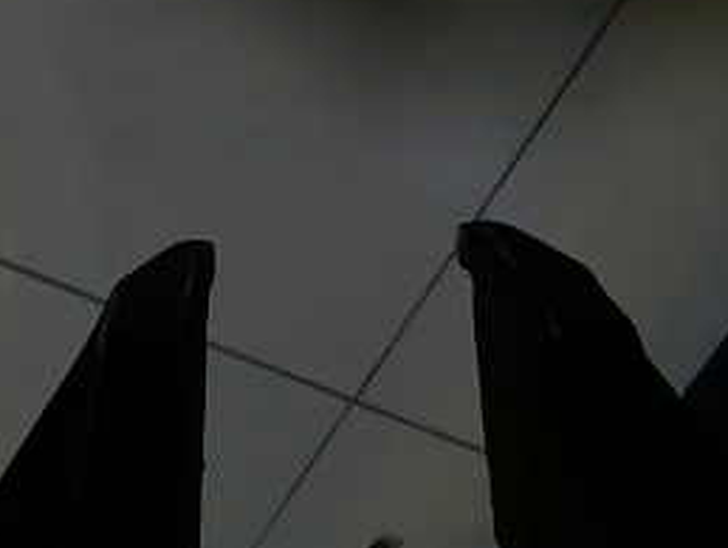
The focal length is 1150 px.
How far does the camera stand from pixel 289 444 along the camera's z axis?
2.430 ft

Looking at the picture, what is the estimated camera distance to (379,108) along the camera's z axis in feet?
2.058

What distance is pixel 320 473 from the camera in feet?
2.496

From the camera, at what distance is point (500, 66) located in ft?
2.087

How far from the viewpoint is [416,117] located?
2.092 feet

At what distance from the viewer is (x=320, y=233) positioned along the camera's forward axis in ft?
2.171

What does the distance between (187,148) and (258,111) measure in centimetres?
4.3

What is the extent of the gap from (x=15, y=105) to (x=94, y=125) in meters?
0.043

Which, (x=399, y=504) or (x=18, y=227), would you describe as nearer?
(x=18, y=227)

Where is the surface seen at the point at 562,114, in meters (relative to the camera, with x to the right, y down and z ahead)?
(0.115, -0.094, 0.667)

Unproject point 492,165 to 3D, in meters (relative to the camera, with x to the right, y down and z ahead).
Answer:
(0.074, -0.065, 0.671)

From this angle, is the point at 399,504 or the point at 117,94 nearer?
the point at 117,94

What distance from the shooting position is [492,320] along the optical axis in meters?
0.114

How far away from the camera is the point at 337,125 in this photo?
0.626 meters

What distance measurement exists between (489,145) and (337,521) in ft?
0.926

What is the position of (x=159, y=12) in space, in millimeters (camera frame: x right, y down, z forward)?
(-104, -133, 558)

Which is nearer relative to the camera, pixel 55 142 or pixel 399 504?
pixel 55 142

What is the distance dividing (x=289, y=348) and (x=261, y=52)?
0.197 metres

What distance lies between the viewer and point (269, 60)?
1.940ft

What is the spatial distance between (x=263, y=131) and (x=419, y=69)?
3.64 inches

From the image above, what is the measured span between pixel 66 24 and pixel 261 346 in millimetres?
239
